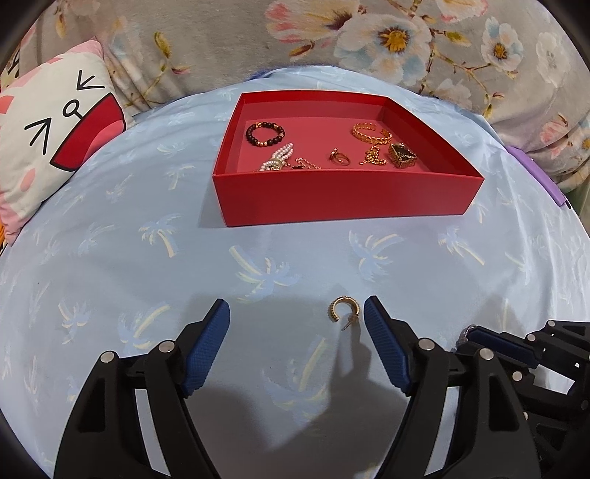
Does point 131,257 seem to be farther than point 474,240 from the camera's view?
No

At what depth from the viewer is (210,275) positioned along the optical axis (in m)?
0.145

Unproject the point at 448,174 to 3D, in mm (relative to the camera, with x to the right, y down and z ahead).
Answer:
(128, -54, 152)

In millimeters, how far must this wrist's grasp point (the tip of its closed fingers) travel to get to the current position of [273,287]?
17

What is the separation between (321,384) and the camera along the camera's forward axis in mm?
101

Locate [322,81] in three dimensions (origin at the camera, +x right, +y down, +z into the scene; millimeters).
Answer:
(51, -300, 354)

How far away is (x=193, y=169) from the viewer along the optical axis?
233 mm

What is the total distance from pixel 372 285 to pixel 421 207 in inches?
3.67

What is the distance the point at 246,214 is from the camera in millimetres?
165

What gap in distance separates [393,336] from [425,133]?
0.887 ft

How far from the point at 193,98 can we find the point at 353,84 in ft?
1.065

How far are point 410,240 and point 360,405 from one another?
0.130 meters

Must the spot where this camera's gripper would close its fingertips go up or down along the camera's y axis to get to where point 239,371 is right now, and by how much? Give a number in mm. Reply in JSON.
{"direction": "down", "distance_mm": 36}

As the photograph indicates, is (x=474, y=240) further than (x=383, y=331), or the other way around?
(x=474, y=240)

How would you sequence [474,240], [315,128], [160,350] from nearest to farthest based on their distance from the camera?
[160,350], [474,240], [315,128]

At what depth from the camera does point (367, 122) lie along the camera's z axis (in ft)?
1.088

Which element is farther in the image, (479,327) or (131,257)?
(131,257)

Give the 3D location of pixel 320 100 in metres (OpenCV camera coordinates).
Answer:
(0.039, -0.219, 0.308)

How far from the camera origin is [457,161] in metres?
0.192

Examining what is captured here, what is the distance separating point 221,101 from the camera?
352mm

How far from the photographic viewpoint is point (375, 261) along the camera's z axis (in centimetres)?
15.6

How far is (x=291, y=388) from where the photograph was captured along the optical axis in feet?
0.327

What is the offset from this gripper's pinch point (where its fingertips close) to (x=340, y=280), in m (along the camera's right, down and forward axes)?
(0.030, -0.008, 0.015)

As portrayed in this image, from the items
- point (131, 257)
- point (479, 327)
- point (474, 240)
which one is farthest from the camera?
point (474, 240)

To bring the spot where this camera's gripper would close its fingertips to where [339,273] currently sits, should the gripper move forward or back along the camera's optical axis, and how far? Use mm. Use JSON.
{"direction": "forward", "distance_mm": 18}

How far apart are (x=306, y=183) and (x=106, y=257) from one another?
0.182 m

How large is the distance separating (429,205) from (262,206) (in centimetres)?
14.6
